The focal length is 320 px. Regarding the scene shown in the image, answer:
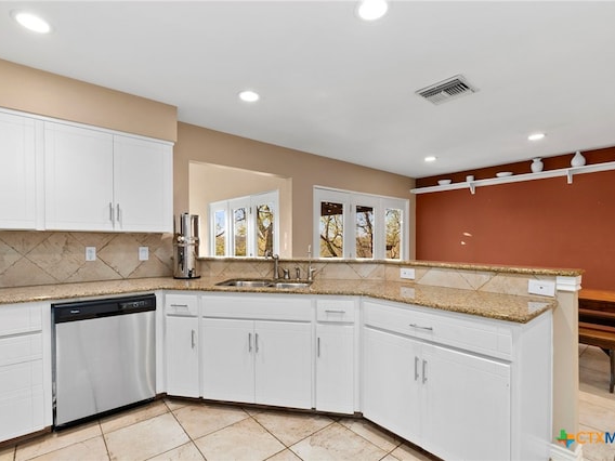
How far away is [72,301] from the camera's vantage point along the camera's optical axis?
2089 mm

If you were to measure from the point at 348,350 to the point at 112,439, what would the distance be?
1613 mm

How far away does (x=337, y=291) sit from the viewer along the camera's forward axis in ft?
7.24

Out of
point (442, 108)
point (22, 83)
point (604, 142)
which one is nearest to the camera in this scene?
point (22, 83)

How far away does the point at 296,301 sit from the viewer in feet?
7.45

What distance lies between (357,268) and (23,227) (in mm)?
2502

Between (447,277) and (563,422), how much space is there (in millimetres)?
1011

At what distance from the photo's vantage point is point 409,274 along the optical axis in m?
2.54

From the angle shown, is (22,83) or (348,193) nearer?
(22,83)

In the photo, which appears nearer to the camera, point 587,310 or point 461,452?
point 461,452

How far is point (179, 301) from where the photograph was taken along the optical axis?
2.41m

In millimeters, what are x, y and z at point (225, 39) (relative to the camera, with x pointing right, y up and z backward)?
(-503, 1171, -1933)

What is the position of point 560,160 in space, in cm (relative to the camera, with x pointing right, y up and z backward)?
(358, 99, -455)

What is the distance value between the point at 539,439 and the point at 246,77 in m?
2.93

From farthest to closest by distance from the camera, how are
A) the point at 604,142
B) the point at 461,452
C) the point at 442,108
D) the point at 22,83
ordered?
1. the point at 604,142
2. the point at 442,108
3. the point at 22,83
4. the point at 461,452

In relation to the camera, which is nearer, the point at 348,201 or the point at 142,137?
the point at 142,137

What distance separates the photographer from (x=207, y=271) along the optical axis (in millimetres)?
3191

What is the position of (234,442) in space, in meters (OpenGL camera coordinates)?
(-0.46, -1.33, -1.97)

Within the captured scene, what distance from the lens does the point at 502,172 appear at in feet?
16.5

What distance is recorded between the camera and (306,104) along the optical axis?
2875 mm

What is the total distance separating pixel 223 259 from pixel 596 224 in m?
4.80

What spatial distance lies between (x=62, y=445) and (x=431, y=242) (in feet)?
18.9

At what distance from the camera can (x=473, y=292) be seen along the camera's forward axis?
7.00 feet
